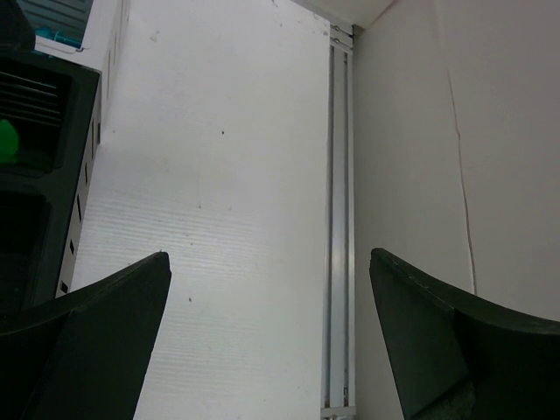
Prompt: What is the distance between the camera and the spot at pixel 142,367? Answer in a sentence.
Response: Seen from the camera, the spot at pixel 142,367 lies at a depth of 11.8 cm.

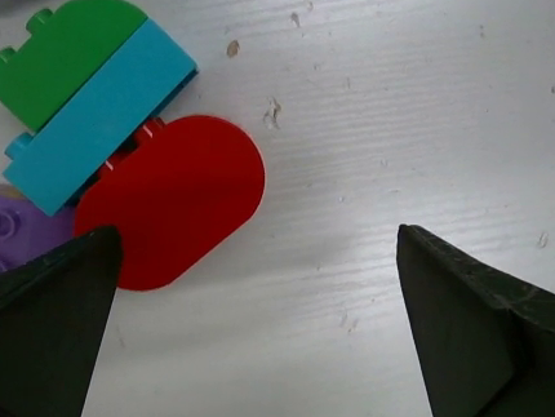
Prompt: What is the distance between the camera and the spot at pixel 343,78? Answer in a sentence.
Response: Seen from the camera, the spot at pixel 343,78 lies at a depth of 18.2 cm.

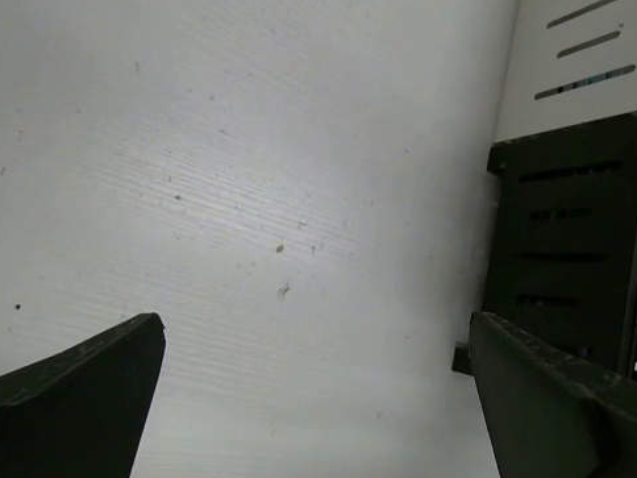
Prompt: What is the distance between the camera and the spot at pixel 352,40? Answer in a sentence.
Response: Seen from the camera, the spot at pixel 352,40 lies at a depth of 36.0 cm.

